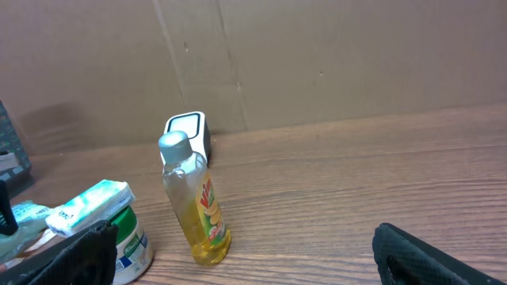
the bottle at <187, 181> left/right from fingers (cm) ... left: 6.6
approach-axis distance from the gripper tips to the bottle at <187, 181> (cm) ... 14.9
